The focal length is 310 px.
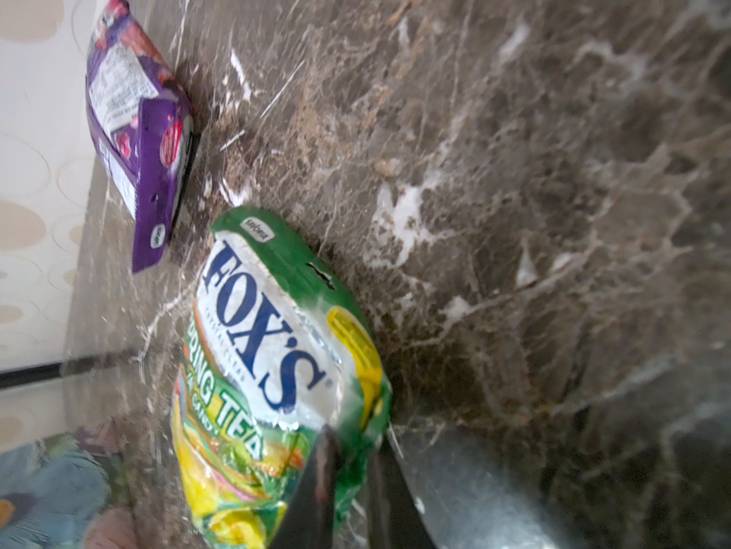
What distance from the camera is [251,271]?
11.2cm

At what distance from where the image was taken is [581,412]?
81 millimetres

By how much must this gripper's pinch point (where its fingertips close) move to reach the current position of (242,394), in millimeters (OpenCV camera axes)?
(-37, -11, 9)

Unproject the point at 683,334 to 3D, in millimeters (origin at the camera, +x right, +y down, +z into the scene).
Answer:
(68, 12, 70)

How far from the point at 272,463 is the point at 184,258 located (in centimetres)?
19.2

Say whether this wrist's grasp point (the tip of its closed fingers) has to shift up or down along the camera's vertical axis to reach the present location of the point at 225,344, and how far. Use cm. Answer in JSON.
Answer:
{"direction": "up", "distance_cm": 2.6}

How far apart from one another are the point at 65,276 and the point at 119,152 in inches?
23.02

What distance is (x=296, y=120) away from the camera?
0.147m

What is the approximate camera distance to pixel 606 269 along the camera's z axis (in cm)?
7.7

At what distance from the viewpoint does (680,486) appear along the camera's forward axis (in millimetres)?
70

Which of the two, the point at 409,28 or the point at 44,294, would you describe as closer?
the point at 409,28

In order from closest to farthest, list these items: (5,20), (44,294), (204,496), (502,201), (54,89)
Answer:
1. (502,201)
2. (204,496)
3. (5,20)
4. (54,89)
5. (44,294)

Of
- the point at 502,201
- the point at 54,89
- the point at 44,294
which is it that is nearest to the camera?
the point at 502,201

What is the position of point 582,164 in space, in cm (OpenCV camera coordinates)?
(5.4, -2.6, 7.9)

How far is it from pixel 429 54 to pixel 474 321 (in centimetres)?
8.4

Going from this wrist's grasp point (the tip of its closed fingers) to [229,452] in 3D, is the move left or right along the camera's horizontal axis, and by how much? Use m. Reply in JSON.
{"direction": "left", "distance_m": 0.042}

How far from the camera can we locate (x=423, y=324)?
0.107 m

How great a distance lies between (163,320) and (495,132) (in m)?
0.291

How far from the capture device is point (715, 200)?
66 mm

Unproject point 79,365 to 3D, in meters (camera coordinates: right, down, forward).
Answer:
(-0.537, 0.159, 0.550)

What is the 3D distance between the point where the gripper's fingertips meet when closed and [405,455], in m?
0.030

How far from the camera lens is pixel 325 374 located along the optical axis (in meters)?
0.095

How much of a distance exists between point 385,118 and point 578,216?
0.233ft

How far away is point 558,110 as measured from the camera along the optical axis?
82 millimetres

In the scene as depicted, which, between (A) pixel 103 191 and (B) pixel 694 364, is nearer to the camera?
(B) pixel 694 364

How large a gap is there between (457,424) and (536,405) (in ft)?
0.083

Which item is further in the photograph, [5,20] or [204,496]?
[5,20]
